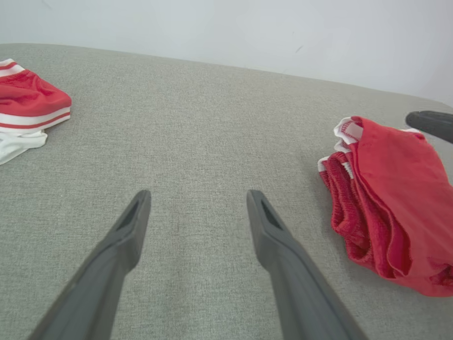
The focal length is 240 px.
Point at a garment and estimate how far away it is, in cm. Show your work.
Pixel: (398, 221)
Opposite edges: (359, 117), (425, 294)
Size in the image = sqrt((425 - 359)**2 + (294 - 117)**2) = 189 px
Real size ~ 15.8 cm
Distance from the camera = focal length * real size / size in the image = 240 * 15.8 / 189 = 20.1 cm
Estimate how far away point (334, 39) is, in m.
0.572
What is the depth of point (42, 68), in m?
0.324
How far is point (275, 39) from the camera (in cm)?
56.2
